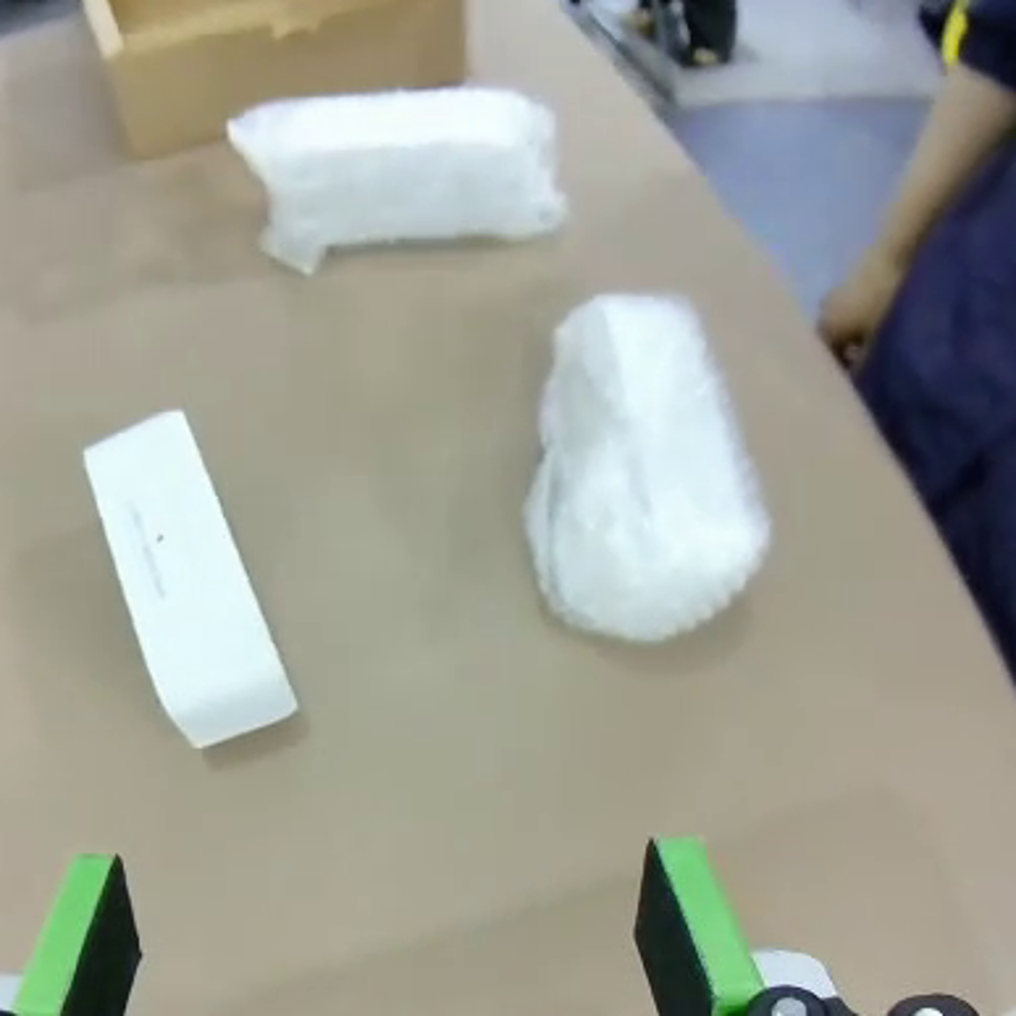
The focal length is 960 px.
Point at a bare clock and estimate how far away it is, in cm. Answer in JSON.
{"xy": [185, 573], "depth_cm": 36.5}
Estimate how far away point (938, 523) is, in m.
0.563
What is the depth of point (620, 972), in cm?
35.8
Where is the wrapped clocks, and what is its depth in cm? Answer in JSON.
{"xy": [397, 169], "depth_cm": 48.2}
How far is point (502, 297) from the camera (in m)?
0.518
